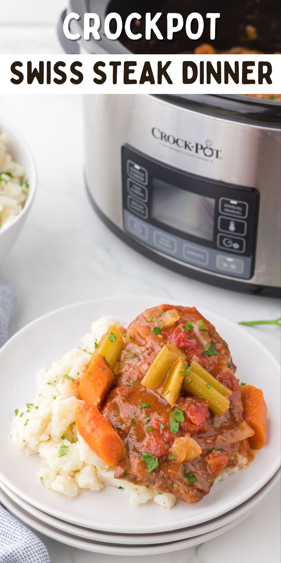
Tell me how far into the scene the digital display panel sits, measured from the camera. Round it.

Approx. 37 inches

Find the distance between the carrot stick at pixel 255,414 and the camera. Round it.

Approx. 31 inches

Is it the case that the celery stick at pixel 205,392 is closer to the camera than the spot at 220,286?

Yes

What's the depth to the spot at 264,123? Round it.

Approx. 33 inches

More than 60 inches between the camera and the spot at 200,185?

No

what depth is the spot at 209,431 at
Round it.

Approx. 29 inches

